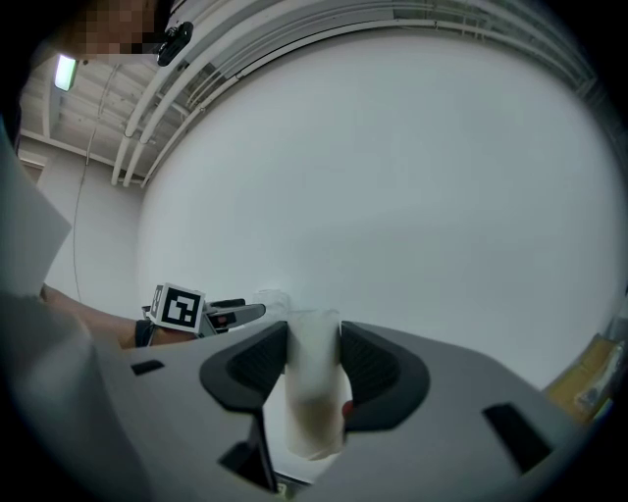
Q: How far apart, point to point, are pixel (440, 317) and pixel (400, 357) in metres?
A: About 0.287 m apart.
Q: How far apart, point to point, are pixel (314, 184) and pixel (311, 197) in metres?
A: About 0.034 m apart.
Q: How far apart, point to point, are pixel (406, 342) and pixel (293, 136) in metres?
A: About 0.515 m apart.
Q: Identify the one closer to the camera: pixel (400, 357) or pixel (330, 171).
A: Should be pixel (400, 357).
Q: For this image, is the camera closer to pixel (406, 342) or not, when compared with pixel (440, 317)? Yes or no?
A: Yes.
